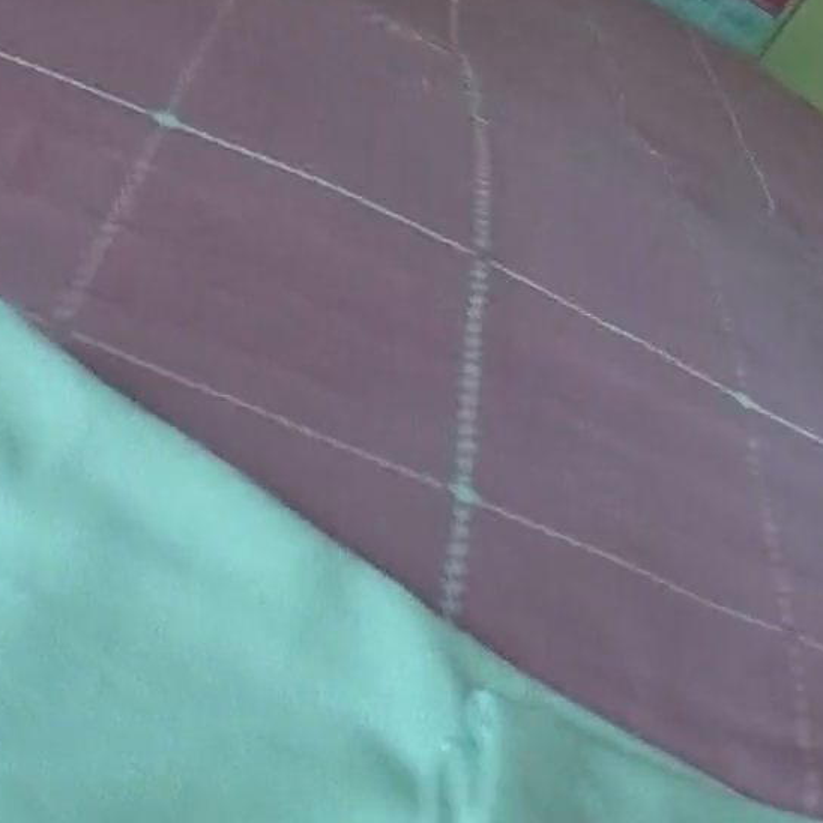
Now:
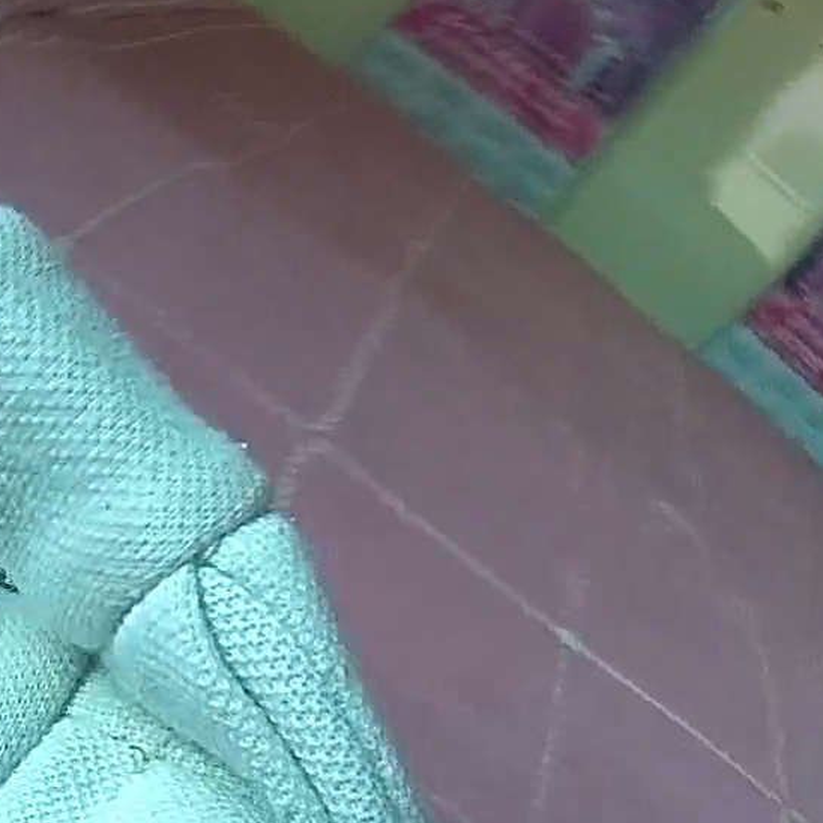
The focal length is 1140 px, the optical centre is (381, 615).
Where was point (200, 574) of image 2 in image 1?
moved
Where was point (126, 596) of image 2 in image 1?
out of view
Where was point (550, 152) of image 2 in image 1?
out of view
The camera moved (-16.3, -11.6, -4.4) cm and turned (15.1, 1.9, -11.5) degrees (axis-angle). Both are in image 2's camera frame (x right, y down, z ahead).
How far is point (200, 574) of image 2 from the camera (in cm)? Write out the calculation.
Same point in image 1: it moved, so can't triangulate
Depth by eye: about 9.3 cm
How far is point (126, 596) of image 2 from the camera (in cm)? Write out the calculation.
Same point in image 1: out of view, so can't triangulate
Depth by eye: about 9.3 cm
